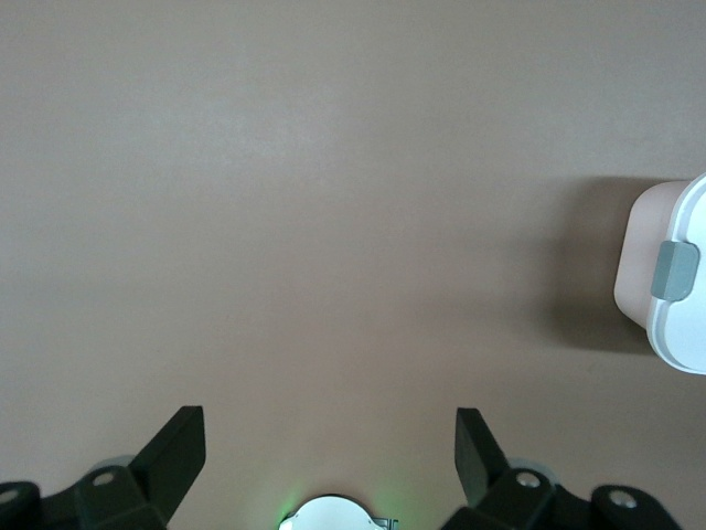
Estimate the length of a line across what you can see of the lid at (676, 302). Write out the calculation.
Physical size ≈ 18.8 cm
Edge pixels: (676, 202), (676, 368)
Apparent size = 368 - 202 = 166 px
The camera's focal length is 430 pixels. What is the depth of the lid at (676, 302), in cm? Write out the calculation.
Depth = focal length · physical size / apparent size = 430 · 18.8 / 166 = 48.7 cm
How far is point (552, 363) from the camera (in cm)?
64.9
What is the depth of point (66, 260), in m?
0.663
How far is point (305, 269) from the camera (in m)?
0.643
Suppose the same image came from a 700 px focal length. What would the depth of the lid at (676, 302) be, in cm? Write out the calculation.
Depth = focal length · physical size / apparent size = 700 · 18.8 / 166 = 79.3 cm
